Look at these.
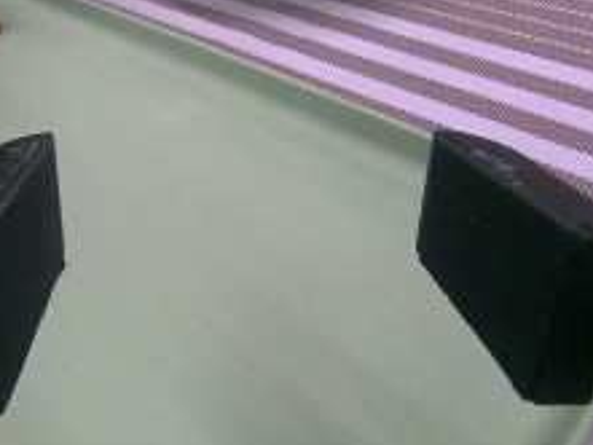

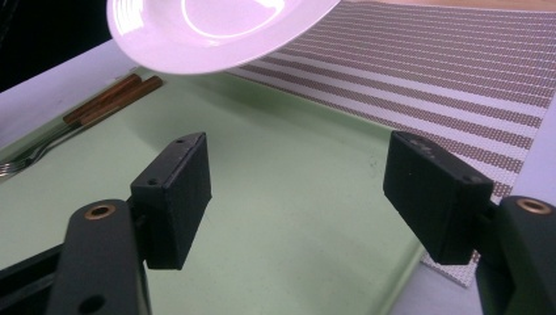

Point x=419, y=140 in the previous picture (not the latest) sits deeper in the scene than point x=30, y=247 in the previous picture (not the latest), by five inches.
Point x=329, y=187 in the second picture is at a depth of seven inches.
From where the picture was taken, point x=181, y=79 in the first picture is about ten inches away.
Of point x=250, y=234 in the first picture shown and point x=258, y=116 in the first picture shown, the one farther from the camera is point x=258, y=116 in the first picture shown.
